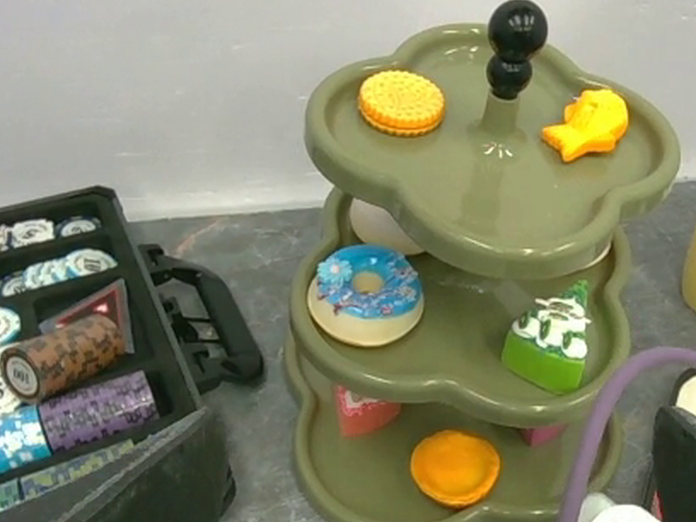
(1) In a selfie-style mirrored version of this photo, is the olive three-tier stand at (512, 215) on the left side?
Solution: yes
(2) If a gripper is opened to exactly fit the olive three-tier stand at (512, 215) and then used on the orange cookie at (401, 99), would the opening be too wide or too narrow?
Solution: too wide
(3) Held at the same distance in front of a wrist camera, which would block more of the view, the olive three-tier stand at (512, 215) or the orange cookie?
Solution: the olive three-tier stand
